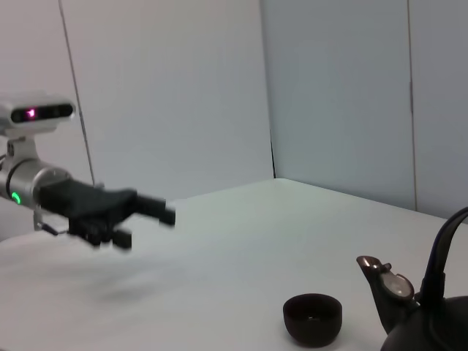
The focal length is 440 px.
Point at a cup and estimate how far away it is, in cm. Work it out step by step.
Location: (312, 318)
Opposite edges: (284, 320), (341, 320)
Size in pixels = 341 - 284 = 57 px
Actual size ≈ 4.9 cm
Distance from the camera = focal length × actual size / size in pixels = 440 × 4.9 / 57 = 37.8 cm
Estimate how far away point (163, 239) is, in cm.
69.7
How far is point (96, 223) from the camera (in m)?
0.472
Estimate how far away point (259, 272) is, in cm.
54.1
